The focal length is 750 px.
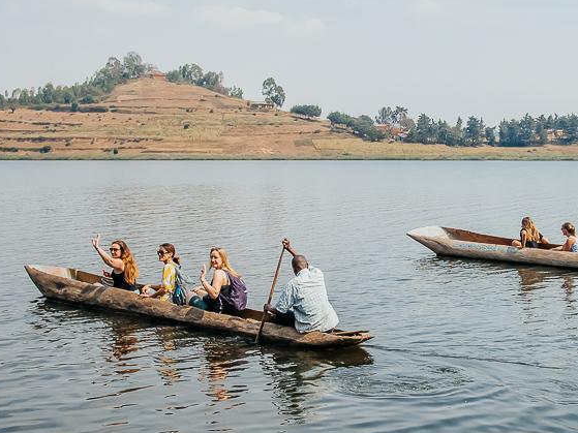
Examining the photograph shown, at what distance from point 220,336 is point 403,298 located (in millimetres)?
6852

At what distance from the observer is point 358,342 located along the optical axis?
1587cm

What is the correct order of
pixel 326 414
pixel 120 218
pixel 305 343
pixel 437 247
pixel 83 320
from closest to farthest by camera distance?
pixel 326 414, pixel 305 343, pixel 83 320, pixel 437 247, pixel 120 218

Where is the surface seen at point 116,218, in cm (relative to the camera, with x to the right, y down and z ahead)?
(-1038, 10, 4688)

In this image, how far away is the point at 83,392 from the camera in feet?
45.8

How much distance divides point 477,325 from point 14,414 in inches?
423

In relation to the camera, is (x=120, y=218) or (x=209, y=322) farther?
(x=120, y=218)

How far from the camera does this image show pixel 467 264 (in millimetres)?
29158

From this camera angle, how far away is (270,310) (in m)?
17.0

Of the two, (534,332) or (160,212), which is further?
(160,212)

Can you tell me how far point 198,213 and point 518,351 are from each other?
3666 cm

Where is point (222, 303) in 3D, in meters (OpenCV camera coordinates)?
(-1.54, 2.04, 18.15)

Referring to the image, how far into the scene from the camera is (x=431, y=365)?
15.1 meters

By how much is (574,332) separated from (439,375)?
4935mm

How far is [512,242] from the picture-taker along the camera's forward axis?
2909cm

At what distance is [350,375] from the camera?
48.0 feet

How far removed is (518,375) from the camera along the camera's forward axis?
1415 centimetres

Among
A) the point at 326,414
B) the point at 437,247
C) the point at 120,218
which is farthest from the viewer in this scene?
the point at 120,218

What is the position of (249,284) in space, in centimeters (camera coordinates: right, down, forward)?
(-127, 225, 2531)

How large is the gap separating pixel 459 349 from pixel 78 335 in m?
8.88

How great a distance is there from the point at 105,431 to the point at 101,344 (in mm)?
5682

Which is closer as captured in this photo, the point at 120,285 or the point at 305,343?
the point at 305,343

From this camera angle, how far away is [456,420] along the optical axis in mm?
11899
